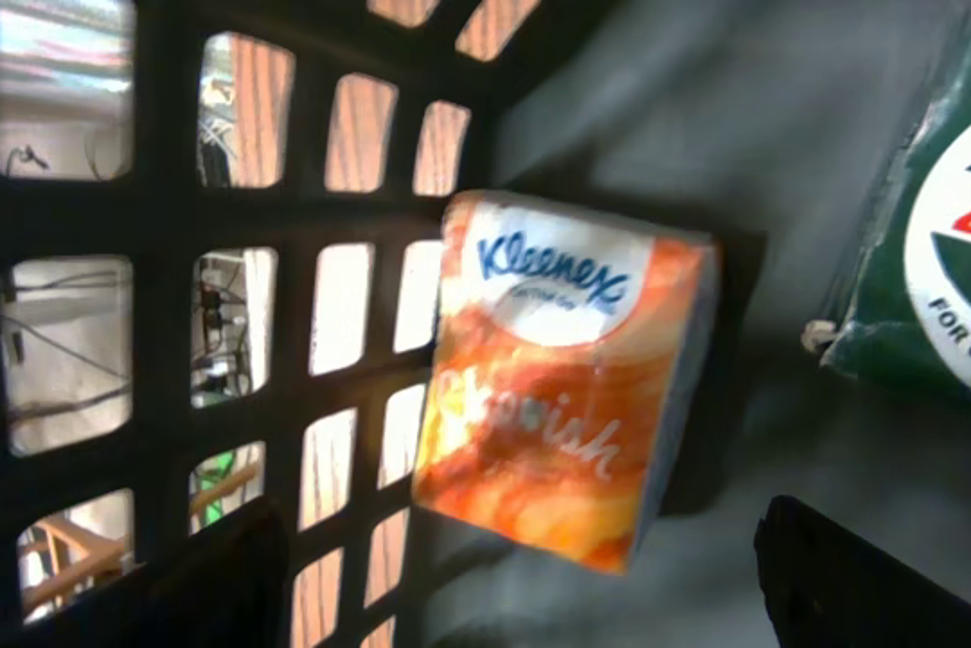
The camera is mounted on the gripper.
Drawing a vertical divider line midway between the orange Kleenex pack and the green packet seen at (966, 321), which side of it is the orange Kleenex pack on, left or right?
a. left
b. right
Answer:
a.
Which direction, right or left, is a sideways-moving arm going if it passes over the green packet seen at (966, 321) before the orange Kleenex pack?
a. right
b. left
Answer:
b.
